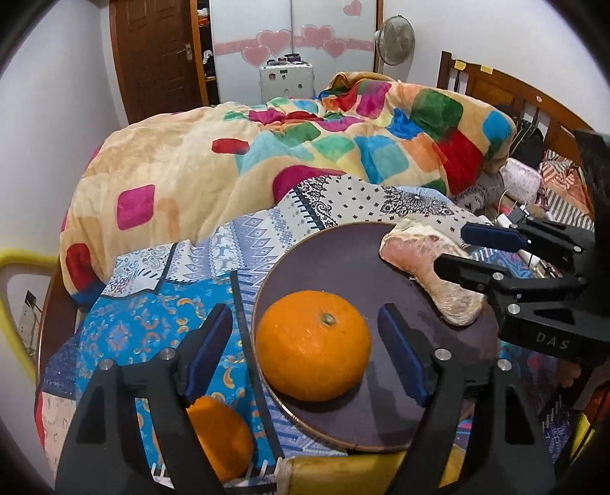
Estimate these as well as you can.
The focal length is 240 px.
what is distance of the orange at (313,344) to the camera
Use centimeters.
10.6 centimeters
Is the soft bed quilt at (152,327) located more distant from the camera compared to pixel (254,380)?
Yes
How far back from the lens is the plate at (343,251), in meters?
0.214 meters
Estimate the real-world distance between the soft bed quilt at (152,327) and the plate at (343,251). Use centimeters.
19.0 centimeters
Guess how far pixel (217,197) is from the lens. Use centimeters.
37.1 centimeters
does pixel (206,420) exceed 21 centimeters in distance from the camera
No
